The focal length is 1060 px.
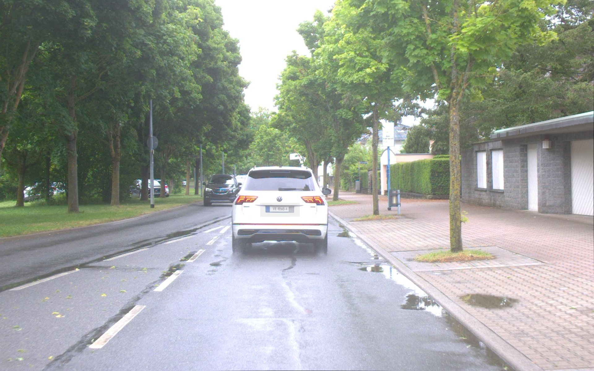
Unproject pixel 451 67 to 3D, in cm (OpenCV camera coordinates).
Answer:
(270, -195, 1820)

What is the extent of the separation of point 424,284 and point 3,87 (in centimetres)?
1779

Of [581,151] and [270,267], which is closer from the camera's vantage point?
[270,267]

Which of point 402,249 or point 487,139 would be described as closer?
point 402,249

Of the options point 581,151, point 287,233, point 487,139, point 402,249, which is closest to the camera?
point 287,233

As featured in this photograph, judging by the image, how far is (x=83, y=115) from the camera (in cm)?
3923

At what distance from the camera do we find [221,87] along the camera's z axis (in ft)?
191

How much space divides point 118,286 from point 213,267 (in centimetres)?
308

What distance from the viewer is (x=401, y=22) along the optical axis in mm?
18910

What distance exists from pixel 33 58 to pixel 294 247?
1278 cm

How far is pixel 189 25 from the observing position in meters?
39.7

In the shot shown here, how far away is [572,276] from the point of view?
1438 centimetres

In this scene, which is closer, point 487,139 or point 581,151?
point 581,151

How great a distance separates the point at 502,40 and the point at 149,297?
758 centimetres

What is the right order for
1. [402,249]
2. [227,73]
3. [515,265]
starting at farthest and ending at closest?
[227,73]
[402,249]
[515,265]

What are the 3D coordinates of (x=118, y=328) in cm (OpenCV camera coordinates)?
(-169, 140, 1018)

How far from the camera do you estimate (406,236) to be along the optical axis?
81.7ft

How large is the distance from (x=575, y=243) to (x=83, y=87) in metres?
23.4

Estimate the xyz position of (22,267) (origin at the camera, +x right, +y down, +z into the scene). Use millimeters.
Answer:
(-4282, 1335, 16654)

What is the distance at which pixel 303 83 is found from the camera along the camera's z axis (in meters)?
70.7

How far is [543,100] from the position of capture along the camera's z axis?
4203 centimetres

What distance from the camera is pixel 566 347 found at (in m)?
9.07

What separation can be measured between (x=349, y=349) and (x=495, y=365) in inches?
52.7
